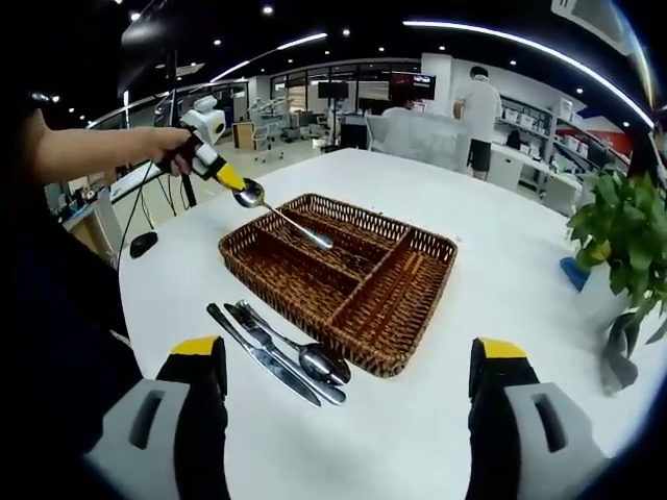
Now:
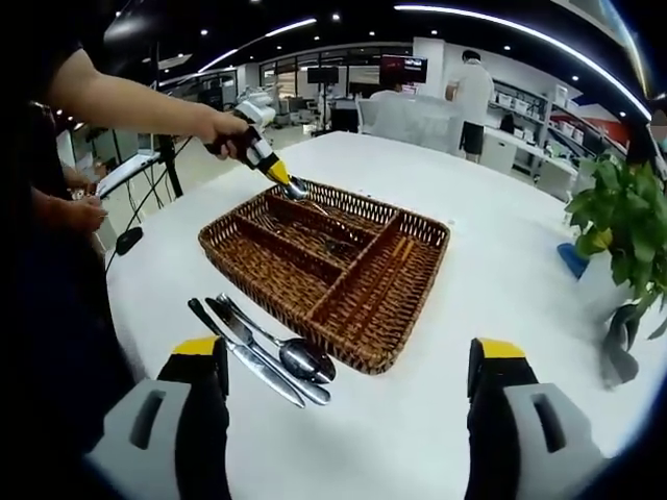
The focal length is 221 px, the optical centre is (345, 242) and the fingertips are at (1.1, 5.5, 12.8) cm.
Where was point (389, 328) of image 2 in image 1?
[400, 335]
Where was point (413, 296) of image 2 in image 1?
[422, 306]
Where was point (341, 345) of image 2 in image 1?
[358, 349]
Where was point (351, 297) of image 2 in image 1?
[366, 307]
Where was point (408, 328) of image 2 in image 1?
[418, 335]
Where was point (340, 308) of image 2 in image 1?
[355, 317]
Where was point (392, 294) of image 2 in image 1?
[403, 304]
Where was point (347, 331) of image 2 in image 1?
[362, 338]
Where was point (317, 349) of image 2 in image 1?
[334, 353]
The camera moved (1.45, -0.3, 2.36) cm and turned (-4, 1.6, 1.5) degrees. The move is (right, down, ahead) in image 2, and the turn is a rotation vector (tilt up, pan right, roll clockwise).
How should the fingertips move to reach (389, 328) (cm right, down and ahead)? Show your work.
Same point in image 1: (400, 335)
Lens distortion: too large to triangulate
Estimated depth ≈ 25.1 cm
Right of the camera ≈ 5.3 cm
Down from the camera ≈ 10.5 cm
From the fingertips = (right, down, depth) - fingertips = (5.3, 10.5, 25.1) - (1.1, 5.5, 12.8) = (4.2, 5.0, 12.3) cm
Between the fingers? no
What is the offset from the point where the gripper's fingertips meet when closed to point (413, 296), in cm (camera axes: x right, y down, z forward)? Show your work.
Same point in image 1: (422, 306)
Lens distortion: small
Without the rotation = (422, 306) rotated by (4, -1.6, -1.5) degrees = (415, 287)
Parallax in y = 287 - 296 = -9 px, too small to triangulate
Estimated depth ≈ 28.7 cm
Right of the camera ≈ 9.3 cm
Down from the camera ≈ 7.4 cm
From the fingertips = (right, down, depth) - fingertips = (9.3, 7.4, 28.7) - (1.1, 5.5, 12.8) = (8.2, 1.9, 15.9) cm
Between the fingers? no
